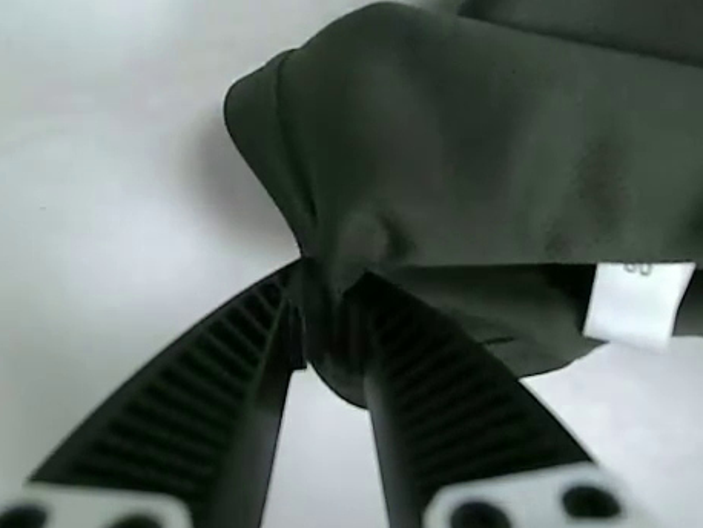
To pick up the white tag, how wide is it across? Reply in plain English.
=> That'd be about 2.0 cm.
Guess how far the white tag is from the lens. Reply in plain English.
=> That's 16.4 cm.
